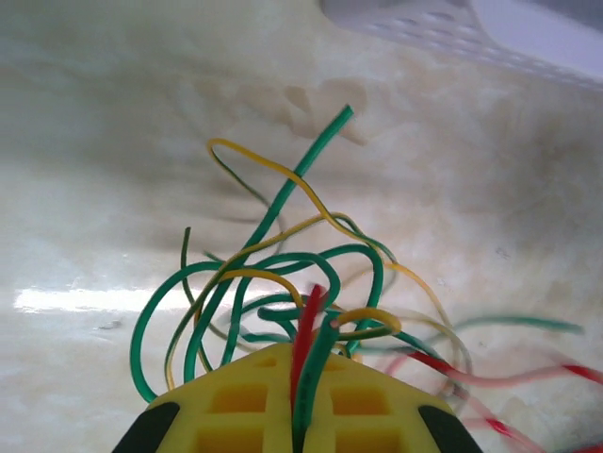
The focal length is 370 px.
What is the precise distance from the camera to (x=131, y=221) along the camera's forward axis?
5.58 inches

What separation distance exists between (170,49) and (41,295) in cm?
10.2

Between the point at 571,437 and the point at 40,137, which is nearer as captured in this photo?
the point at 40,137

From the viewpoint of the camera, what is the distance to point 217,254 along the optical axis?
0.160 meters

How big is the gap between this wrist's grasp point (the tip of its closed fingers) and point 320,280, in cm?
9.4

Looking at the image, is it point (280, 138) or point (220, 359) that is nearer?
point (280, 138)

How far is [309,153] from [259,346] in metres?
0.098

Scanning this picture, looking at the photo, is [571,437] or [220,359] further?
[571,437]

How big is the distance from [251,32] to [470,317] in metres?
0.220

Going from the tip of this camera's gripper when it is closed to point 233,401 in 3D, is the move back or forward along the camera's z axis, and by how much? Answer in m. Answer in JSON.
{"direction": "back", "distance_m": 0.020}

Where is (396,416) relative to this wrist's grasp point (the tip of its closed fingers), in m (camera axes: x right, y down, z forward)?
(0.016, -0.003, -0.032)

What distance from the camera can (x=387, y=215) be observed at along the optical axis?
19.2 centimetres

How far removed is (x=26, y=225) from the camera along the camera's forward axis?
0.128m

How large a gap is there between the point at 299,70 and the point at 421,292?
14.5cm

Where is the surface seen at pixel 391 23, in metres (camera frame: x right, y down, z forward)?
(0.034, -0.072, 0.129)

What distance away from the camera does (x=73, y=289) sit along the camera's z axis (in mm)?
141

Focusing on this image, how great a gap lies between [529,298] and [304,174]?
21.3 cm

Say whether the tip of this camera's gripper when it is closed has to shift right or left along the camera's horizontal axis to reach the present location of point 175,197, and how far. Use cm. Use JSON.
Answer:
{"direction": "left", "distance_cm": 4.8}

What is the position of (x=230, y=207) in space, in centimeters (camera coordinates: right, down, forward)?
(-2.7, -0.9, 15.6)

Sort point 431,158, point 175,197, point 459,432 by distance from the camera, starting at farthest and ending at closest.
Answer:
point 431,158 > point 175,197 > point 459,432

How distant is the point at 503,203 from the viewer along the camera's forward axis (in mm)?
226

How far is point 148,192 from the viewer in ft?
0.462

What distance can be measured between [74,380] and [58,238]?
6.3 centimetres

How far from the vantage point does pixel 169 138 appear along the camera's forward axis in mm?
138

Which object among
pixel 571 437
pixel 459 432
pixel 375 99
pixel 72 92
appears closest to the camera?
pixel 459 432

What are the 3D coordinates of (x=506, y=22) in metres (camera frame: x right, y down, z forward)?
(0.047, -0.046, 0.082)

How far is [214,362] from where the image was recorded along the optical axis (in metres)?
0.177
